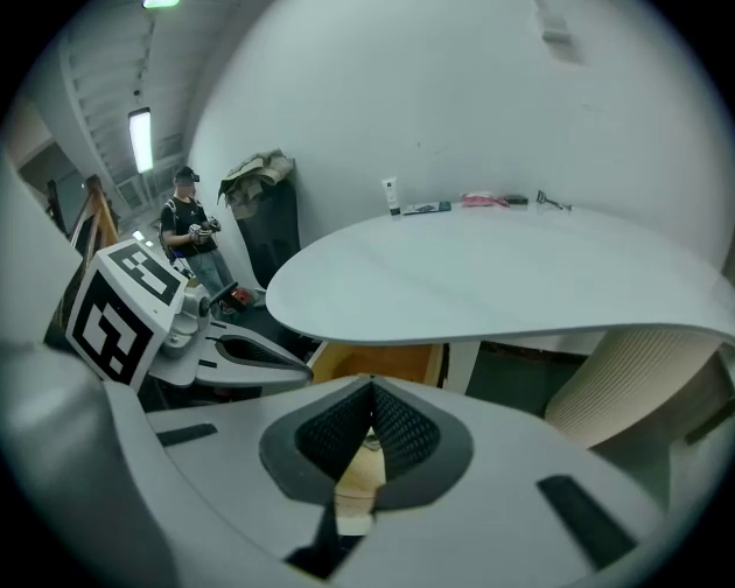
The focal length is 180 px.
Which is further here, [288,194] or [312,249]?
[288,194]

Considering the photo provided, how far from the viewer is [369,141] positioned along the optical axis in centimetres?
52.9

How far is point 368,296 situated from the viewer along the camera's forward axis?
206 mm

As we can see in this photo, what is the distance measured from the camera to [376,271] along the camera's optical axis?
253 millimetres

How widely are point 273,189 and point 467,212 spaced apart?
78.8cm

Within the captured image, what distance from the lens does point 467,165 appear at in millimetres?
428

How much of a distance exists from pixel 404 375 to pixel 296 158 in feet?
3.326

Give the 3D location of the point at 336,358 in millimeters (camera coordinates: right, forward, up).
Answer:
(-65, 357, -136)

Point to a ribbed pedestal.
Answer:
(631, 370)

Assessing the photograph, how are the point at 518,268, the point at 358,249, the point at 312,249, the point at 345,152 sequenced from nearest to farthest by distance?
the point at 518,268 → the point at 358,249 → the point at 312,249 → the point at 345,152

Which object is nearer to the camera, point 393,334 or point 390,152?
point 393,334

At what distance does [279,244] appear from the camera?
0.824m

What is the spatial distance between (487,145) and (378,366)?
0.683 metres

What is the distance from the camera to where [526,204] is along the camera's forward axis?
0.364m

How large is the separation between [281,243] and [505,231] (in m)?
0.888

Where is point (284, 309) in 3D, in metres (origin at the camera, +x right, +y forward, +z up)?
(-0.115, 0.232, -0.022)

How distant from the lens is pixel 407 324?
0.155 m

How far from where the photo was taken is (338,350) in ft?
1.194

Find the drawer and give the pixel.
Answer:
(383, 361)
